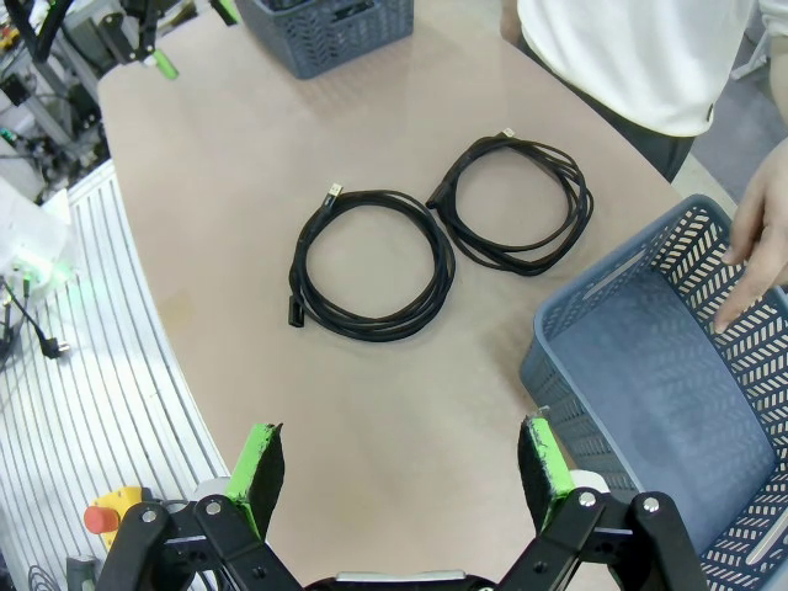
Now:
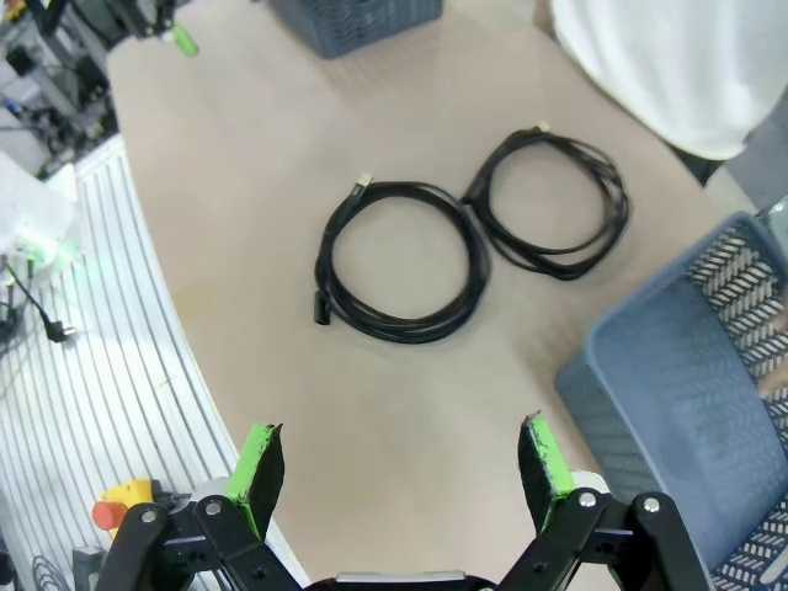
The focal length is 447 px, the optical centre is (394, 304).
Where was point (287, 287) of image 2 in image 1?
[264, 293]
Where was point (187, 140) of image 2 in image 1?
[172, 162]
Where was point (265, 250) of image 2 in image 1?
[244, 260]
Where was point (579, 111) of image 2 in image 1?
[541, 117]
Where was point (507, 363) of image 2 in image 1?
[474, 357]
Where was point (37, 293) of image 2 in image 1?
[33, 312]
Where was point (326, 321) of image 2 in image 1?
[301, 324]
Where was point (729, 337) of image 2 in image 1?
[698, 323]
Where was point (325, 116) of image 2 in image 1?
[299, 134]
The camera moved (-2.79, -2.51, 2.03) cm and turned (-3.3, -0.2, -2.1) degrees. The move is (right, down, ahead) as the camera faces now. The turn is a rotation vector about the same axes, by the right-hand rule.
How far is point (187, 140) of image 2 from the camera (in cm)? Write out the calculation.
In image 1: (172, 162)
Lens distortion: too large to triangulate
Estimated depth ≈ 51.6 cm
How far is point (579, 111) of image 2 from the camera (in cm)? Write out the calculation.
In image 1: (541, 117)
Lens distortion: too large to triangulate
Estimated depth ≈ 48.7 cm
